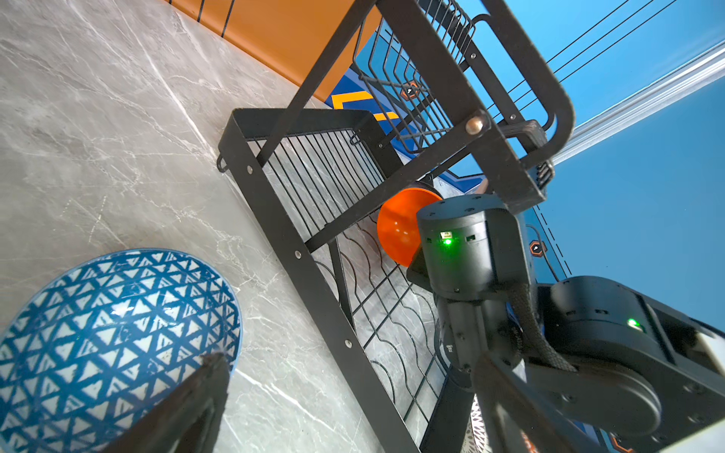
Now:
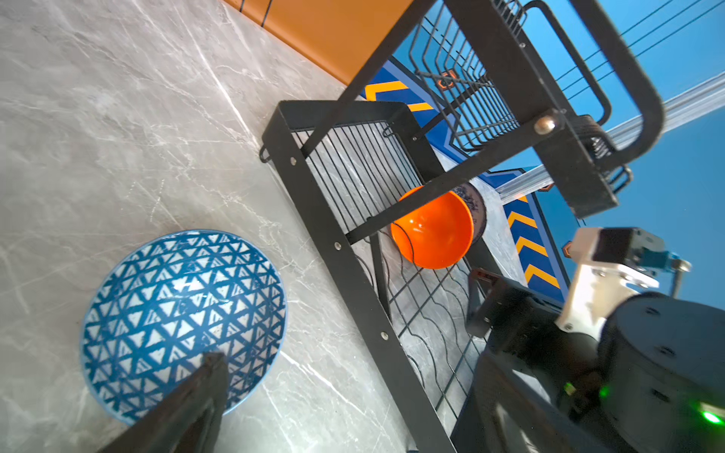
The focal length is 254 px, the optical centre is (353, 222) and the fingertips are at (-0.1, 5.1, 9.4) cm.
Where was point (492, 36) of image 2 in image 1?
[422, 42]
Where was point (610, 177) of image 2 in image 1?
[536, 174]
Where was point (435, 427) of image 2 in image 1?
[403, 436]
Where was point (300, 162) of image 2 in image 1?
[257, 170]
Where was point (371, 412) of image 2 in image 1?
[341, 427]
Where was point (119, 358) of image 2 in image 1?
[41, 398]
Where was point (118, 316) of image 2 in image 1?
[40, 350]
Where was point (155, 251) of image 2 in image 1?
[87, 275]
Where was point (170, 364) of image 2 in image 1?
[108, 399]
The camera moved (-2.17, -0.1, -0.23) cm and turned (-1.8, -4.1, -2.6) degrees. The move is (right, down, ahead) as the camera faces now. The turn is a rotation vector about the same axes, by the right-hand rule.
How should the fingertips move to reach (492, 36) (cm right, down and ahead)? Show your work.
Same point in image 1: (422, 42)
Lens distortion: small
Without the rotation = (422, 42) rotated by (1.8, 4.1, 2.6) degrees = (453, 29)
Disparity in x = 453 − 492 = -39 px
Pixels from centre = 453 − 353 = 100 px
Depth = (focal length × move right − pixels from centre × move ahead) / disparity = (254 × (-2.17) − 100 × (-0.23)) / (-39) = (-551.18 − (-23)) / (-39) = -528.18 / (-39) = 13.5 cm
Right of the camera ≈ 7.4 cm
Down from the camera ≈ -9.3 cm
From the fingertips = (right, down, depth) − fingertips = (7.4, -9.3, 13.5) − (-0.1, 5.1, 9.4) = (7.5, -14.4, 4.1) cm
Would closing now pinch that exact spot? no
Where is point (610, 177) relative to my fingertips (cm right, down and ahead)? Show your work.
Same point in image 1: (536, 174)
Lens distortion: small
Without the rotation = (536, 174) rotated by (1.8, 4.1, 2.6) degrees = (569, 172)
Disparity in x = 569 − 610 = -41 px
Pixels from centre = 569 − 353 = 216 px
Depth = (focal length × move right − pixels from centre × move ahead) / disparity = (254 × (-2.17) − 216 × (-0.23)) / (-41) = (-551.18 − (-49.68)) / (-41) = -501.5 / (-41) = 12.2 cm
Right of the camera ≈ 12.4 cm
Down from the camera ≈ -2.0 cm
From the fingertips = (right, down, depth) − fingertips = (12.4, -2.0, 12.2) − (-0.1, 5.1, 9.4) = (12.5, -7.1, 2.8) cm
Would closing now pinch that exact spot? no
